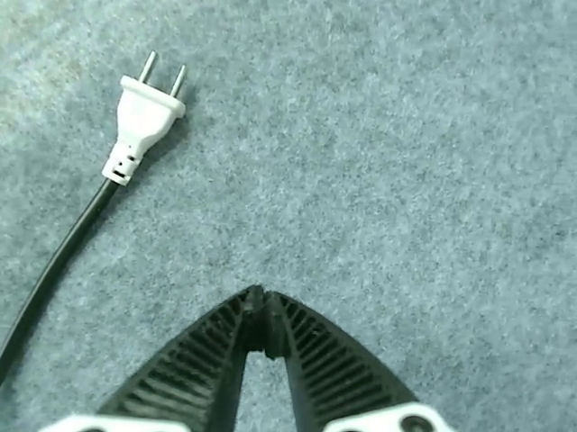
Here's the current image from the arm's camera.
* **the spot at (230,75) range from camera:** 175mm
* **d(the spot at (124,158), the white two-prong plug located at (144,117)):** 18mm
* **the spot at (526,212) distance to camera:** 196mm
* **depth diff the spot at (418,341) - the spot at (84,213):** 25mm
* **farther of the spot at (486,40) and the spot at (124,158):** the spot at (486,40)
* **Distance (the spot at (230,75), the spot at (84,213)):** 82mm
